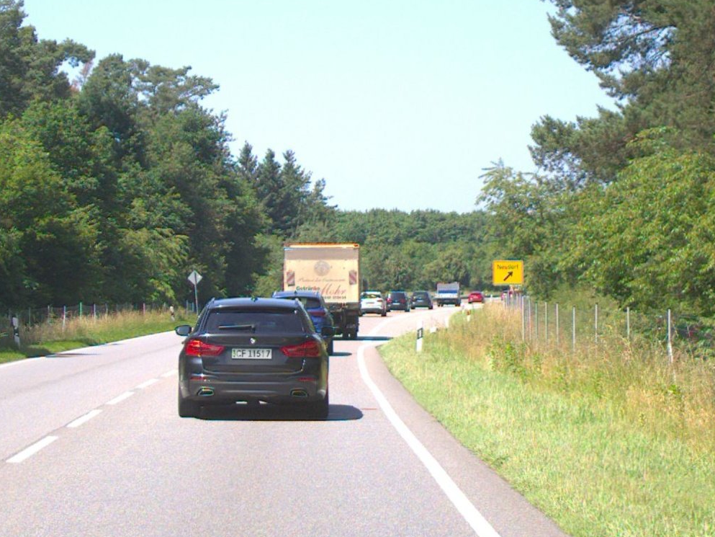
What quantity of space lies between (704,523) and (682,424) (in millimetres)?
9645

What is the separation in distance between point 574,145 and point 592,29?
5.73 meters

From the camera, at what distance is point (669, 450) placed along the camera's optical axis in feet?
76.3

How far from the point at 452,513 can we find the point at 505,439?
22.3ft

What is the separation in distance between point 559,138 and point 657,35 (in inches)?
181

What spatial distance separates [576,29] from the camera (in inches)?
2533

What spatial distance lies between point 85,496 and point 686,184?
128ft

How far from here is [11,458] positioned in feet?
73.1

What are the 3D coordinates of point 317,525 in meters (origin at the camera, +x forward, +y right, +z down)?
(16.27, -0.26, 1.68)

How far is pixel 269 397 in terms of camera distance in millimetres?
28949

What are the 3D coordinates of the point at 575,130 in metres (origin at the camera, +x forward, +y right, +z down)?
(59.79, 5.25, -3.29)

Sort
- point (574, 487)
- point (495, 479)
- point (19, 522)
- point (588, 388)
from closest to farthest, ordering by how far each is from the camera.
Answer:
point (19, 522), point (574, 487), point (495, 479), point (588, 388)

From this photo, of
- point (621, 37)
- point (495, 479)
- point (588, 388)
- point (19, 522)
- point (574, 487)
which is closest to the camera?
point (19, 522)

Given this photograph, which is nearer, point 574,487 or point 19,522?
point 19,522

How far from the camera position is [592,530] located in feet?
51.4

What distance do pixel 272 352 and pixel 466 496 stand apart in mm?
10651

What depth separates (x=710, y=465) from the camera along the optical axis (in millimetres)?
20667

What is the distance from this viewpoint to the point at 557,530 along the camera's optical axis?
52.6ft

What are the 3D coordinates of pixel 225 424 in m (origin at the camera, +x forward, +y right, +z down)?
(28.07, -1.50, 1.77)

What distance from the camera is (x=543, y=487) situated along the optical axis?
19.3 metres

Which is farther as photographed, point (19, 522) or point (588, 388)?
point (588, 388)

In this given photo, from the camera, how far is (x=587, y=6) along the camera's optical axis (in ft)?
229
